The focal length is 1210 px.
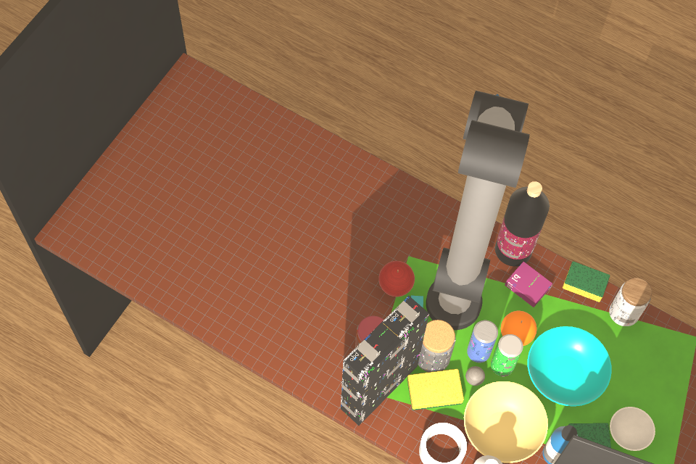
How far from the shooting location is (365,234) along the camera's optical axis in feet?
9.32

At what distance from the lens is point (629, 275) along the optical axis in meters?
3.68

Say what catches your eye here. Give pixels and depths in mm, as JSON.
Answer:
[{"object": "box", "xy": [528, 284], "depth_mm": 2765}, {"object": "bowl", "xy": [632, 428], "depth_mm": 2647}]

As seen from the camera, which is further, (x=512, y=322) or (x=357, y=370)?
(x=512, y=322)

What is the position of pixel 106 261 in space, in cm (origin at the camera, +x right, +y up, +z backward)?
(-55.8, -6.8, -279.6)

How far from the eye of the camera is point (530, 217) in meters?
2.60

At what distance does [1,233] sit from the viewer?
369.4 cm

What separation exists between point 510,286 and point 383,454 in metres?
0.87

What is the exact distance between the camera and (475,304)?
273.2cm

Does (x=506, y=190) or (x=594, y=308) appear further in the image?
(x=506, y=190)

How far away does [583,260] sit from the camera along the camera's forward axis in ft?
12.13

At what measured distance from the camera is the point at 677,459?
8.610 feet

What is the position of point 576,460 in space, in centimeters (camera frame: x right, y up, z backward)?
(43.4, -43.4, -229.0)

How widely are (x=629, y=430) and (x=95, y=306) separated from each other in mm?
1524

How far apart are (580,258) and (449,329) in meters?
1.22

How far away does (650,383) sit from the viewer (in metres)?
2.70

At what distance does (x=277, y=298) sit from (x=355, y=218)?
273mm

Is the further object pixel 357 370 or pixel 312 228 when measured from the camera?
pixel 312 228
